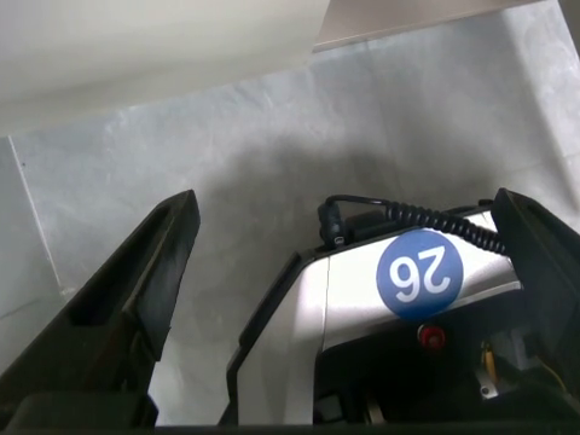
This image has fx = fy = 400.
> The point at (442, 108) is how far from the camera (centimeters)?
61.4
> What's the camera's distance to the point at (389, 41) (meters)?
0.589
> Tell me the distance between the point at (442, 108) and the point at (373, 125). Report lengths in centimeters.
11.9
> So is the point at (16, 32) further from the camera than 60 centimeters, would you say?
no
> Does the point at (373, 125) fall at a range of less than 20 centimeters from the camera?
no
